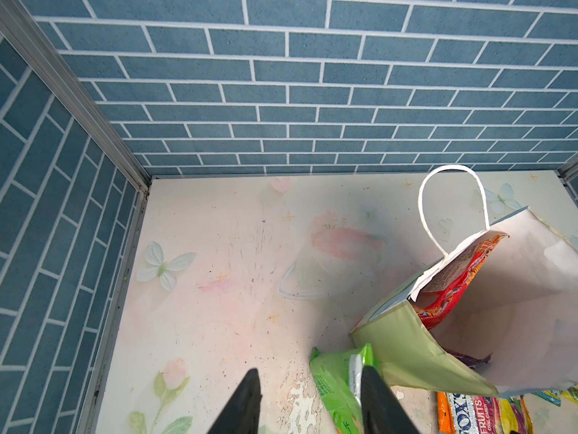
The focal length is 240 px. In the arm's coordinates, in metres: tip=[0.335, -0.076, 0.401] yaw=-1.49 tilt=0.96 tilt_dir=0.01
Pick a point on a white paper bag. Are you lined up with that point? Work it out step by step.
White paper bag: pixel (534, 281)
Spot straight below the gripper: (289, 371)
Offset right in the image: about 0.329 m
Offset up in the image: about 0.103 m
Image right, in the arm's axes = (cos(yaw), sin(yaw)) = (cos(-1.49), sin(-1.49)) = (0.081, -0.997)
Image up, in the arm's axes = (-sin(yaw), cos(yaw)) = (0.997, 0.081)
Move = offset right * image right + offset up * image up = 0.329 * (0.081, -0.997) + 0.103 * (0.997, 0.081) = (0.129, -0.320) m
New position = tip + move = (0.335, -0.076) + (0.129, -0.320) = (0.464, -0.396) m
Length of the move = sqrt(0.129^2 + (-0.320)^2) = 0.345 m
Lined up (within 0.02 m)? 0.345 >= 0.02, so no
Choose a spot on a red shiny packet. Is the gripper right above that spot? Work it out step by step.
Red shiny packet: pixel (456, 286)
Spot straight below the gripper: (289, 371)
Offset right in the image: about 0.210 m
Offset up in the image: about 0.092 m
Image right, in the arm's axes = (cos(yaw), sin(yaw)) = (cos(-1.49), sin(-1.49)) = (0.081, -0.997)
Image up, in the arm's axes = (-sin(yaw), cos(yaw)) = (0.997, 0.081)
Move = offset right * image right + offset up * image up = 0.210 * (0.081, -0.997) + 0.092 * (0.997, 0.081) = (0.109, -0.202) m
New position = tip + move = (0.335, -0.076) + (0.109, -0.202) = (0.444, -0.278) m
Length of the move = sqrt(0.109^2 + (-0.202)^2) = 0.230 m
Lined up (within 0.02 m)? 0.230 >= 0.02, so no
